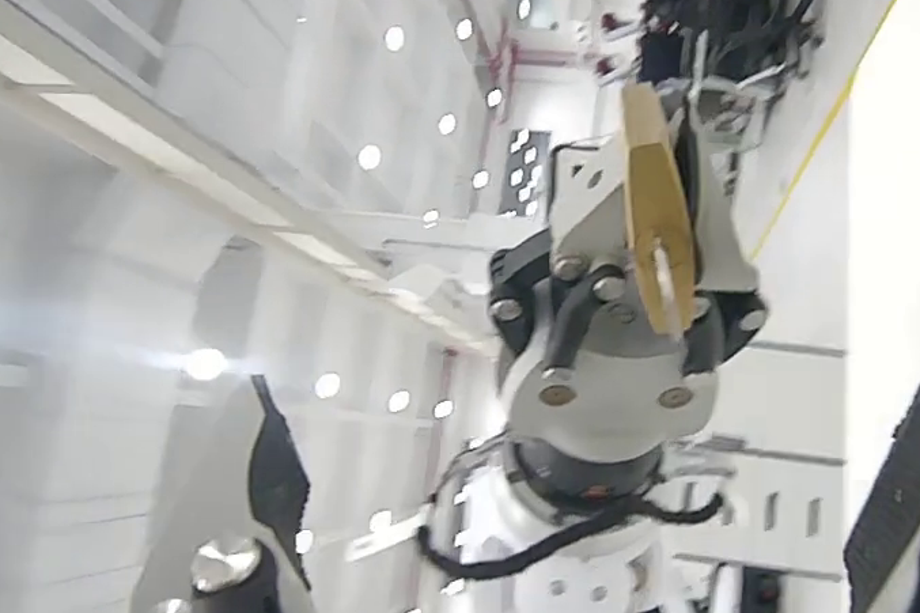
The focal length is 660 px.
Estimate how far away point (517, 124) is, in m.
6.18
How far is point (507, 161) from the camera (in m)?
6.21
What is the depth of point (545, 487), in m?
0.26
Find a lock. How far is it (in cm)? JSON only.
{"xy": [655, 204], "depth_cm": 14.4}
